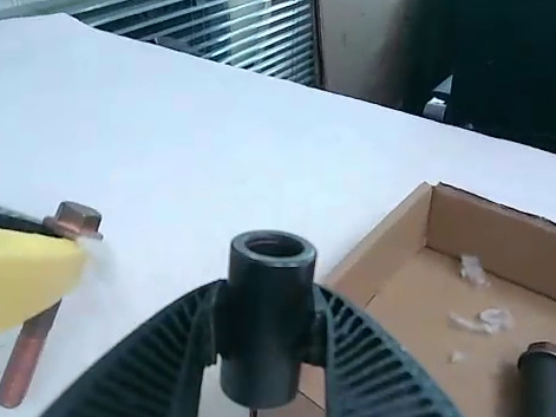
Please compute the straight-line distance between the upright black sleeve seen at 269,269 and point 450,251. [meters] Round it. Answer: The upright black sleeve seen at 269,269 and point 450,251 are 0.23 m apart.
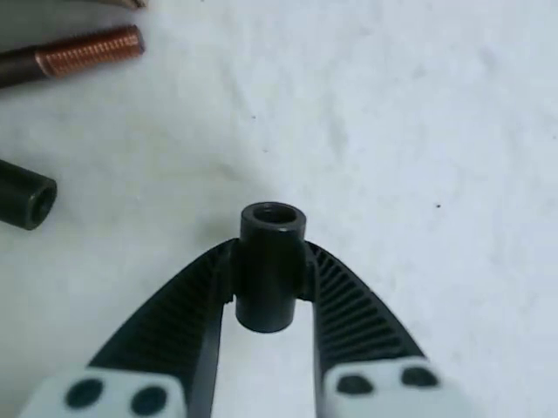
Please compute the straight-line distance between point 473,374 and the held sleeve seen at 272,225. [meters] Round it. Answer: Point 473,374 and the held sleeve seen at 272,225 are 0.12 m apart.
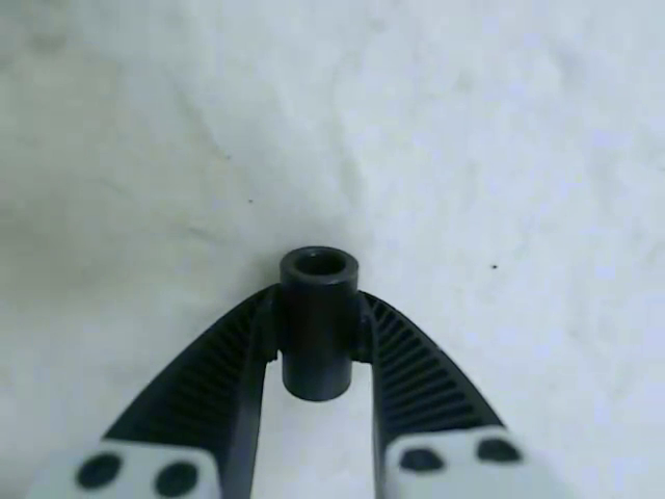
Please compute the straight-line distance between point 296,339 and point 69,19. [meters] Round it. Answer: Point 296,339 and point 69,19 are 0.09 m apart.
